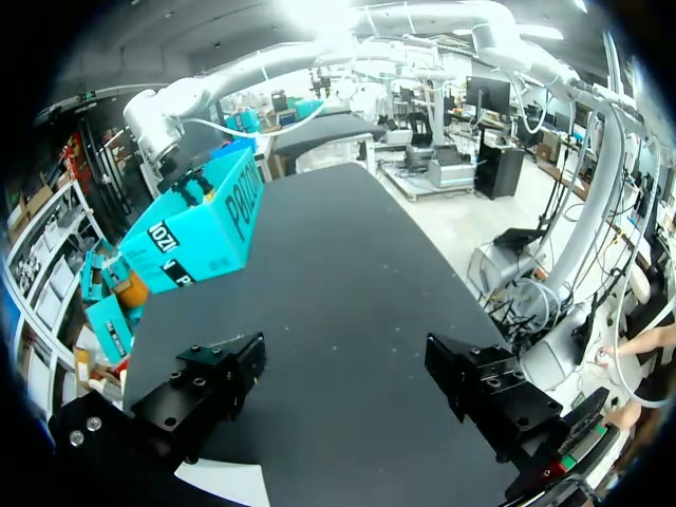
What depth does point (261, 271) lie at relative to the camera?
1.334ft

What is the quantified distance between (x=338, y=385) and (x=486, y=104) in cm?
241.0

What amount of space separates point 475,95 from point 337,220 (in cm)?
221.8

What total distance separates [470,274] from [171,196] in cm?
134.8

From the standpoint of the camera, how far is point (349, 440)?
191 mm

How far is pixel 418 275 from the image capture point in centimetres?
35.3

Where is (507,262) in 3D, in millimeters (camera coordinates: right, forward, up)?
(773, 860, -10)

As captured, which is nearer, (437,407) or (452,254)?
(437,407)

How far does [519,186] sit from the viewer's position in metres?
1.974

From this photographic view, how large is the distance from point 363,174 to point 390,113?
3256 mm

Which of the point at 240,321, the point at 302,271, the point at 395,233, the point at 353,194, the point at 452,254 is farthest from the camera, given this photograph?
the point at 452,254

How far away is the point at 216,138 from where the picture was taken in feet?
4.321

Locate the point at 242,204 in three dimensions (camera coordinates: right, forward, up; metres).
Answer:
(-0.234, 0.462, 0.128)

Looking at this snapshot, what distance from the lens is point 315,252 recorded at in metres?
0.424

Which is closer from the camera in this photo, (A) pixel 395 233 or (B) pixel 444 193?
(A) pixel 395 233

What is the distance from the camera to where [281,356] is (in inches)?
11.04

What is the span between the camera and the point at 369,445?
185 millimetres

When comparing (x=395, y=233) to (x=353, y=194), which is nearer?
(x=395, y=233)

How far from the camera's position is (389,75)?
1452 mm

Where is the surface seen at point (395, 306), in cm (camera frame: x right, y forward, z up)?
(7.4, 31.7, -6.8)

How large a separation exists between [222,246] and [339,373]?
0.299 metres

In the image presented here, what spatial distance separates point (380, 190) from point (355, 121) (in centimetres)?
126.6

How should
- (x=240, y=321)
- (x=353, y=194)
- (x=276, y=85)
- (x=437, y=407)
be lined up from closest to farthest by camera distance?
(x=437, y=407), (x=240, y=321), (x=353, y=194), (x=276, y=85)
